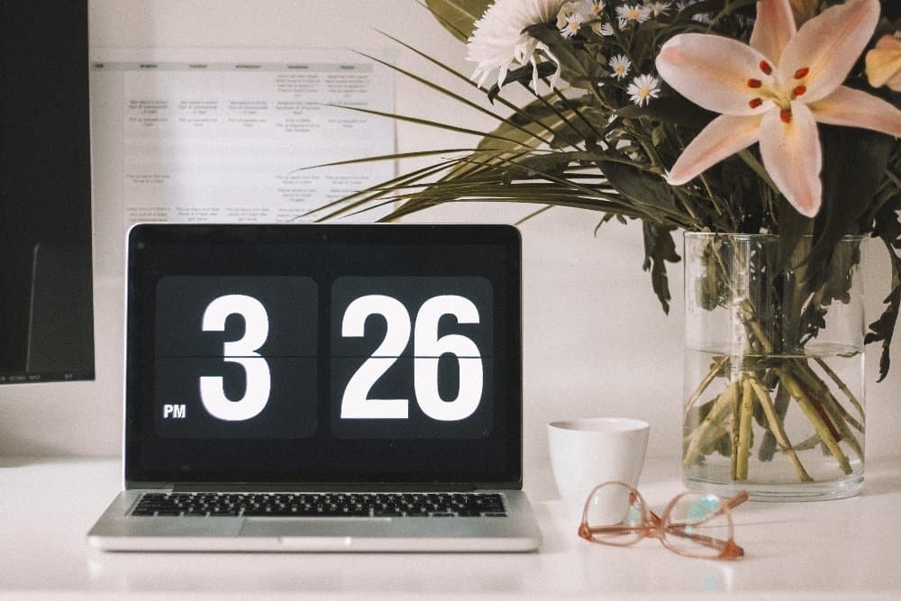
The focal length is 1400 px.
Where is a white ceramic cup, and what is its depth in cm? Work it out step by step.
Position in the image: (595, 455)
Endpoints: (554, 477), (650, 426)
Span in pixels = sqrt((650 - 554)**2 + (477 - 426)**2) = 109 px
Actual span ~ 8.1 cm
Distance = focal length * actual span / span in pixels = 1400 * 8.1 / 109 = 104.0 cm
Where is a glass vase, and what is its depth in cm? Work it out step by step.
Position in the image: (772, 368)
Endpoints: (763, 234), (781, 499)
Span in pixels = sqrt((781 - 763)**2 + (499 - 234)**2) = 266 px
Actual span ~ 20.3 cm
Distance = focal length * actual span / span in pixels = 1400 * 20.3 / 266 = 106.8 cm
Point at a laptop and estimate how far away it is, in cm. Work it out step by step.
Position in the image: (322, 389)
Endpoints: (127, 396), (520, 382)
Span in pixels = sqrt((520 - 127)**2 + (396 - 382)**2) = 393 px
Actual span ~ 31.0 cm
Distance = focal length * actual span / span in pixels = 1400 * 31.0 / 393 = 110.4 cm
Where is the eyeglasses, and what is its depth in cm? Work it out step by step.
Position in the image: (674, 525)
Endpoints: (582, 513), (732, 529)
Span in pixels = sqrt((732 - 582)**2 + (529 - 513)**2) = 151 px
Actual span ~ 10.8 cm
Distance = focal length * actual span / span in pixels = 1400 * 10.8 / 151 = 100.1 cm
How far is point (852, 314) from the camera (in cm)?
107.6
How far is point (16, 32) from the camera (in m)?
1.180
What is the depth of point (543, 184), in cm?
111.9
